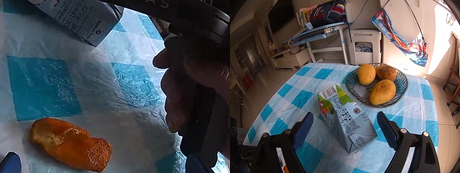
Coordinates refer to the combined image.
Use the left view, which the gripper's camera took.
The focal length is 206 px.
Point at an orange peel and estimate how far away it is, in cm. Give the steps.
Pixel: (72, 144)
Endpoints: (31, 126), (108, 162)
Apparent span = sqrt((108 - 31)**2 + (162 - 126)**2) = 85 px
Physical span ~ 5.6 cm
Distance = focal length * physical span / apparent span = 206 * 5.6 / 85 = 13.6 cm
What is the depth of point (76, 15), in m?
0.19
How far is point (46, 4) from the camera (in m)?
0.18
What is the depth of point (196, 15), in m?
0.10
